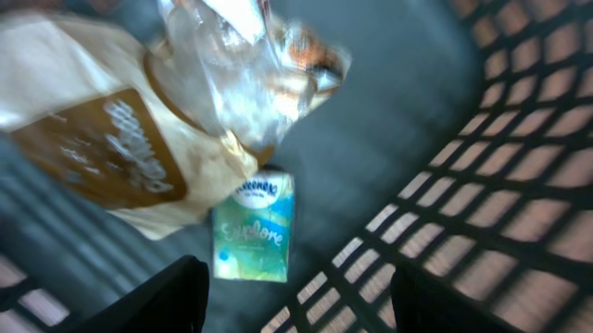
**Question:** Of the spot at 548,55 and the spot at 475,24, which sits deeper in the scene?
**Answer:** The spot at 475,24.

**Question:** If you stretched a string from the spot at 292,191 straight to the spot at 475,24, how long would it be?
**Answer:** 19.7 cm.

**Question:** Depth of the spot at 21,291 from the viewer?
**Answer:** 18.9 cm.

